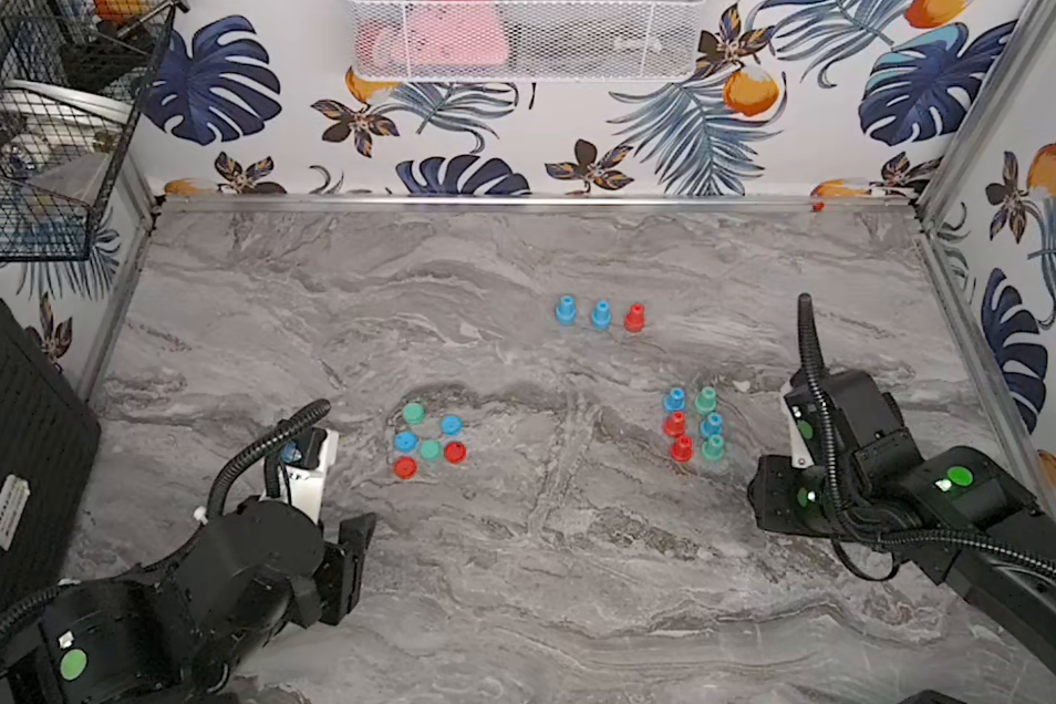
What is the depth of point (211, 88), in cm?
113.1
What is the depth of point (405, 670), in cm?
83.3
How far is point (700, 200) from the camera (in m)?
1.296
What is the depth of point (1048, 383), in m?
1.015
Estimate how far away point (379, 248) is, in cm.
120.2
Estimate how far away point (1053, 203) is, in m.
1.007
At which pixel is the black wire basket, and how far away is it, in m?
(17, 140), 0.844 m
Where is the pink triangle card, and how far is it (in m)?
(457, 19), 0.930 m
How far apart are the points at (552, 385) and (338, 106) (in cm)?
49.3
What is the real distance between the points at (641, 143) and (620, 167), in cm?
5.1
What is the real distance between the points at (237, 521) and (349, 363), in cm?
57.1
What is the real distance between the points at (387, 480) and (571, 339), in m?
0.304
